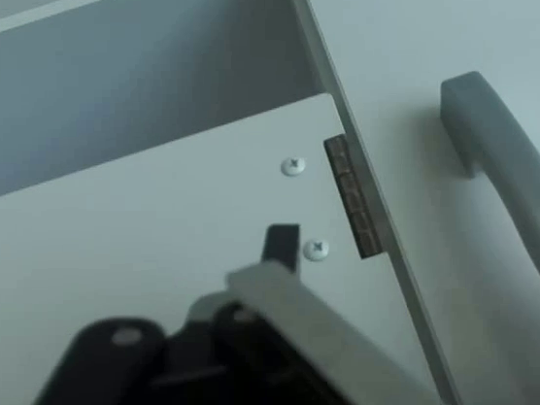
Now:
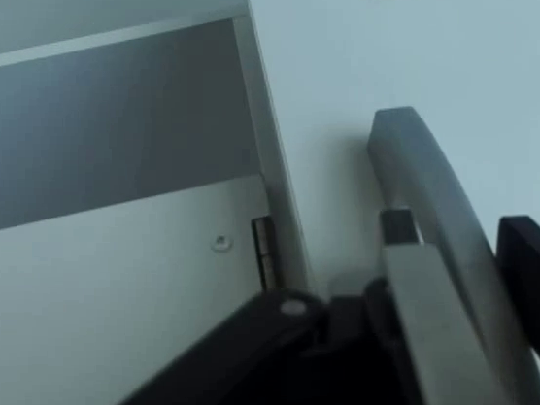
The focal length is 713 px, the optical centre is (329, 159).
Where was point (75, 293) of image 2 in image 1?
[144, 234]
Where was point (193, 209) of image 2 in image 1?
[259, 136]
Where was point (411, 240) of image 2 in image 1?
moved
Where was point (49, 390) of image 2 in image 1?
hidden
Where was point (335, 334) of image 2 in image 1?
on the gripper
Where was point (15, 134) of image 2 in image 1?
[57, 93]
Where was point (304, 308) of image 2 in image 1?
on the gripper
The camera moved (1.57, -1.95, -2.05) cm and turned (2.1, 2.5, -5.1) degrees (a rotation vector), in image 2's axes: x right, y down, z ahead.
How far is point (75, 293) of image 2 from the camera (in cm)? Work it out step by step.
Same point in image 1: (144, 234)
Lens distortion: small
With the camera's turn undone = (144, 234) rotated by (-2.1, -2.5, 5.1) degrees = (102, 243)
Parallax in y = 243 - 293 = -50 px
Pixels from centre = 243 - 159 = 84 px
Depth = (focal length × move down - pixels from centre × move ahead) / parallax = (713 × (-1.95) - 84 × (-2.05)) / (-50) = (-1390.35 - (-172.2)) / (-50) = -1218.15 / (-50) = 24.4 cm
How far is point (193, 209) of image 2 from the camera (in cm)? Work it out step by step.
Same point in image 1: (259, 136)
Lens distortion: small
With the camera's turn undone = (259, 136) rotated by (-2.1, -2.5, 5.1) degrees = (229, 155)
Parallax in y = 155 - 209 = -54 px
Pixels from centre = 155 - 159 = -4 px
Depth = (focal length × move down - pixels from centre × move ahead) / parallax = (713 × (-1.95) - (-4) × (-2.05)) / (-54) = (-1390.35 - 8.2) / (-54) = -1398.55 / (-54) = 25.9 cm
